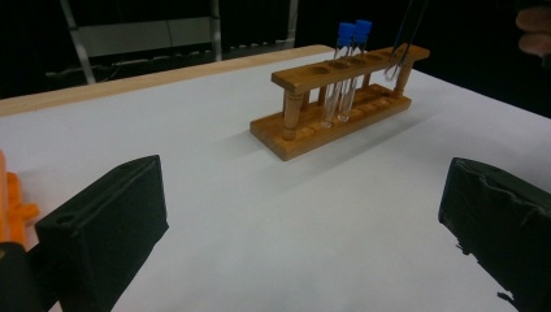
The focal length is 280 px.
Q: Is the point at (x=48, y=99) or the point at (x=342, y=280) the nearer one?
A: the point at (x=342, y=280)
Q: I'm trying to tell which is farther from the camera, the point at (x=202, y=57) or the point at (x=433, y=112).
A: the point at (x=202, y=57)
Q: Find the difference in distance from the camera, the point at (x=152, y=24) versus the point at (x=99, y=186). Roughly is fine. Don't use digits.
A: fifty-nine inches
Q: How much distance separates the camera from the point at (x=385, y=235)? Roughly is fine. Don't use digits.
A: nine inches
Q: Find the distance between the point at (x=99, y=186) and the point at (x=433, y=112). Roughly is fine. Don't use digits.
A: eighteen inches
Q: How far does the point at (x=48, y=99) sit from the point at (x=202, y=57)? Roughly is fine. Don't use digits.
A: seventy-five inches
